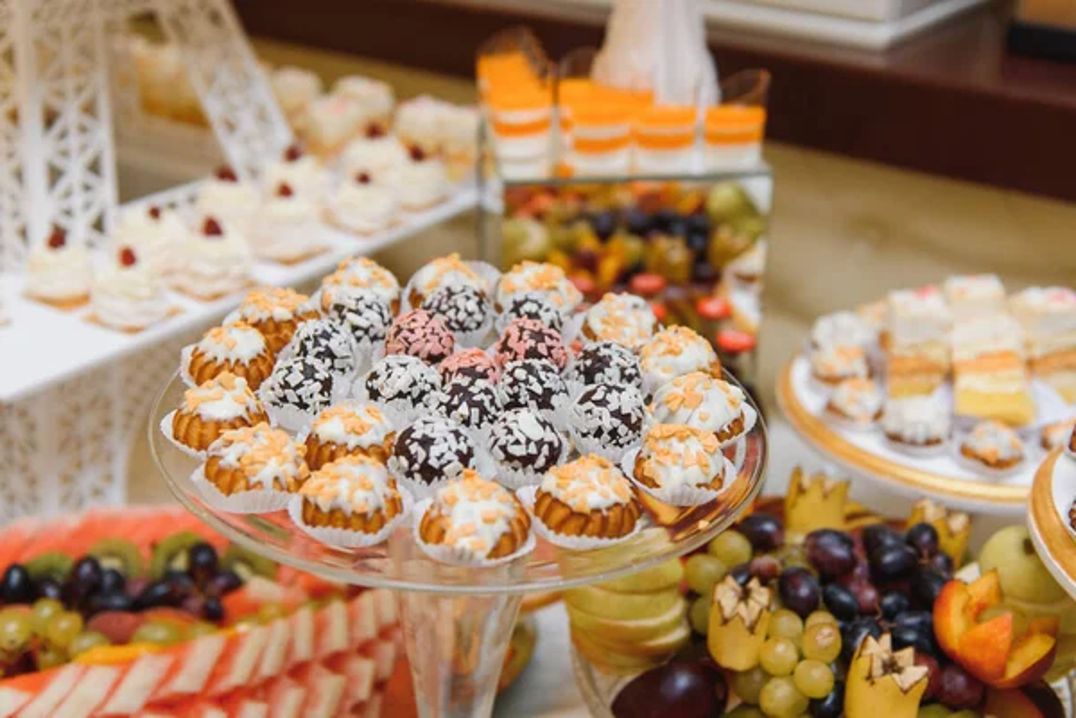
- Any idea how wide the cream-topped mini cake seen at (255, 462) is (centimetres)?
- Around 4.3 centimetres across.
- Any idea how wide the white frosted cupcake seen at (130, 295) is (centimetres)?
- Around 5.0 centimetres across.
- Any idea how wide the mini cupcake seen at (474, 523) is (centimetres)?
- Around 4.6 centimetres across.
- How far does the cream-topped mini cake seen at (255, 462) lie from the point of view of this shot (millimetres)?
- Its depth is about 767 millimetres.
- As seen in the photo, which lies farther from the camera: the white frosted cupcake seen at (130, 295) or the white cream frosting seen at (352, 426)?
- Looks like the white frosted cupcake.
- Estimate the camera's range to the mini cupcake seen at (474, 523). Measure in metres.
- It's 0.741 metres away.
